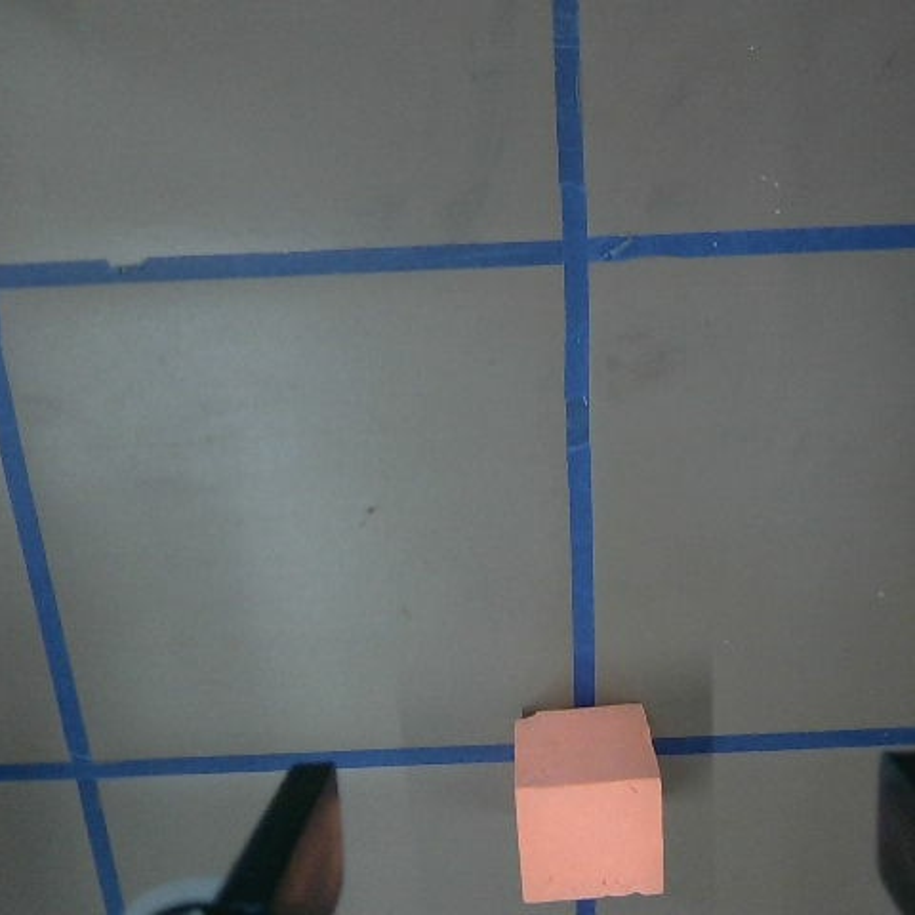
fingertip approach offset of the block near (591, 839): 21 cm
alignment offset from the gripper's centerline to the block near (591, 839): 1 cm right, 12 cm down
